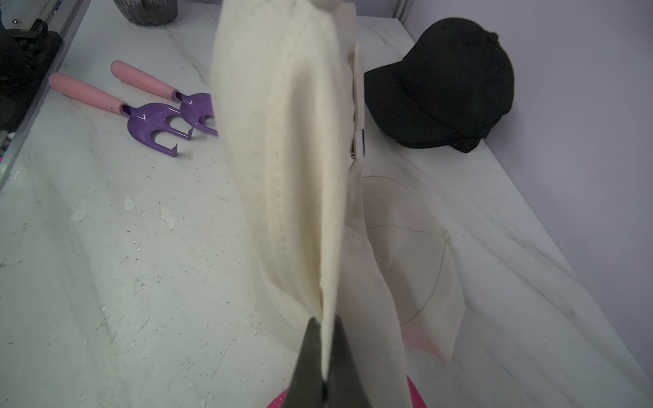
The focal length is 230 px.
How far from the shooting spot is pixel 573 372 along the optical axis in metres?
0.268

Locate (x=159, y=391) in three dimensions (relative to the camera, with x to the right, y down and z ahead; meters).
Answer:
(-0.144, 0.158, 0.202)

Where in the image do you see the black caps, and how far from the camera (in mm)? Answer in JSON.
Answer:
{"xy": [449, 81], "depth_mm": 342}

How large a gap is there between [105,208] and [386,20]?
73.1 centimetres

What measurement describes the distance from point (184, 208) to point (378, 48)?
533 millimetres

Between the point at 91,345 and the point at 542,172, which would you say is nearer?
the point at 91,345

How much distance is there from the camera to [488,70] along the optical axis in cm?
33.1

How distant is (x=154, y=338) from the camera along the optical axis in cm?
21.8

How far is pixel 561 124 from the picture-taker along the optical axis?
0.354 metres

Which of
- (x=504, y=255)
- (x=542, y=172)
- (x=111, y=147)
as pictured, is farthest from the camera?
(x=542, y=172)

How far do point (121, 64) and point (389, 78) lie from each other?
431mm

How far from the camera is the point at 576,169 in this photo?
342 millimetres

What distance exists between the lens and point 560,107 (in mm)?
352

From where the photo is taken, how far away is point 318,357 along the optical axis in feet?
0.236

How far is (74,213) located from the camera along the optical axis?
0.258 metres

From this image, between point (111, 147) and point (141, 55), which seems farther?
point (141, 55)

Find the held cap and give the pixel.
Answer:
(283, 159)

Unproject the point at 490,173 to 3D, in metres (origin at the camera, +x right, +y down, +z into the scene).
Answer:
(0.297, -0.042, 0.404)

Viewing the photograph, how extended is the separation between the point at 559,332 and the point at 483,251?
0.119m
